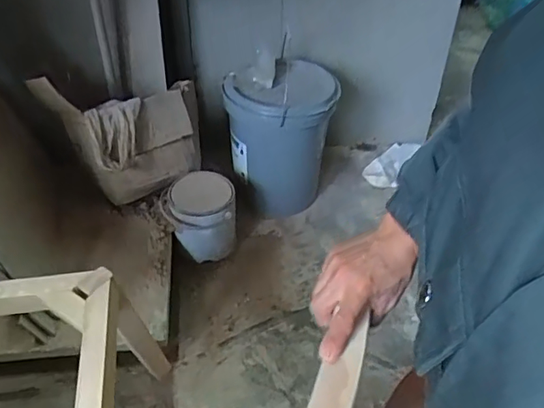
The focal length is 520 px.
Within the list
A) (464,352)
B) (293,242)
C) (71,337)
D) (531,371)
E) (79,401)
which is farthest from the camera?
(293,242)

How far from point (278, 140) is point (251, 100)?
13.4cm

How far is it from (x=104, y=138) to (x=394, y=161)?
1084 mm

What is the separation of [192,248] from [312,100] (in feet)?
1.747

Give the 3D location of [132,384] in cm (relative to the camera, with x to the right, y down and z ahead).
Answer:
(-31.0, 40.0, 115.2)

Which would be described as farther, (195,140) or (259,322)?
(195,140)

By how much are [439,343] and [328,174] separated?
1.661m

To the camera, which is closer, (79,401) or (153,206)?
(79,401)

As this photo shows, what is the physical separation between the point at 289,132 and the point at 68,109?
1.882ft

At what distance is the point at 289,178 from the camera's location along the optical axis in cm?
156.1

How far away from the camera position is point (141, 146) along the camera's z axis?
1.346 m

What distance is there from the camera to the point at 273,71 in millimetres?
1601

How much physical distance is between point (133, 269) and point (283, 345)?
415 mm

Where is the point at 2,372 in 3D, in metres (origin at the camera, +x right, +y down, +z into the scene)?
(-0.579, 0.362, 1.117)

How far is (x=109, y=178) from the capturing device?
1.315 meters

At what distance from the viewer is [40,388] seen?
1.121 metres

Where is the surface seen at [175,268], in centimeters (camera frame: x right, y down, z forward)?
(-25.0, 16.7, 135.2)

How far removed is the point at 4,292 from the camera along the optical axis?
2.727 ft

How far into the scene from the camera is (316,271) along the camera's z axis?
4.776 feet

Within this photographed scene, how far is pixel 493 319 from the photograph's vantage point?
0.641 feet

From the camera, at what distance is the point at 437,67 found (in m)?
1.948

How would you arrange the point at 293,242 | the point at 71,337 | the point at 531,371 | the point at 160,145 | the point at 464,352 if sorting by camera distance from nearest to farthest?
the point at 531,371 → the point at 464,352 → the point at 71,337 → the point at 160,145 → the point at 293,242

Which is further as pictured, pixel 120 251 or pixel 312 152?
pixel 312 152
